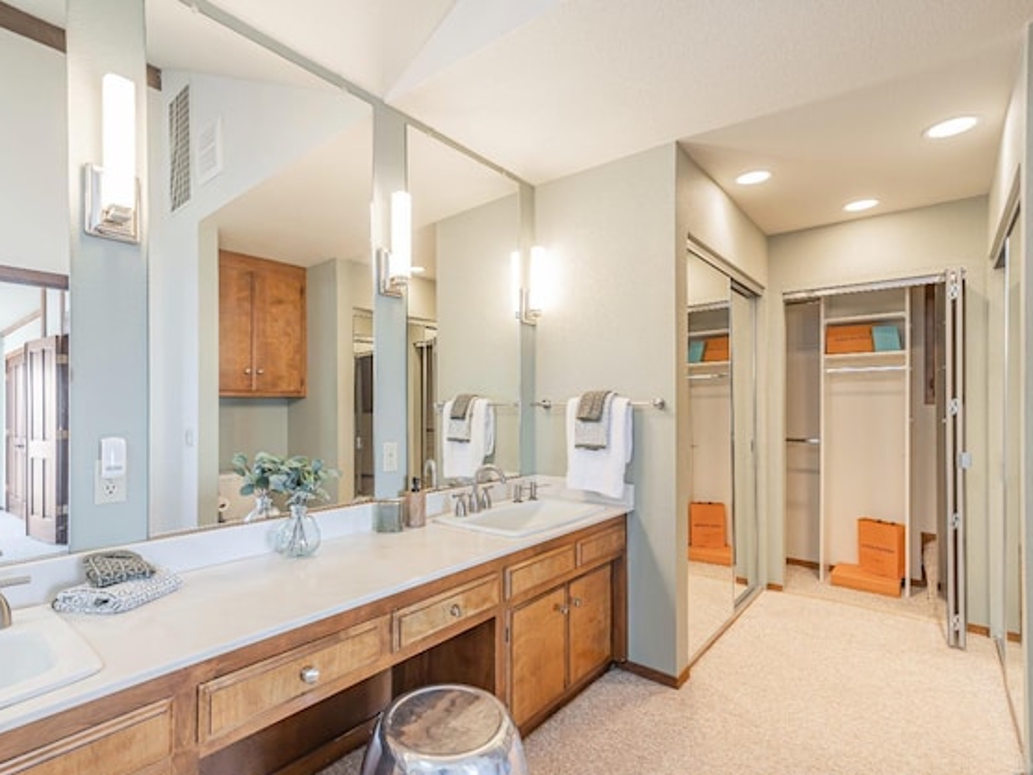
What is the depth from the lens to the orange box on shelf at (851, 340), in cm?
387.7
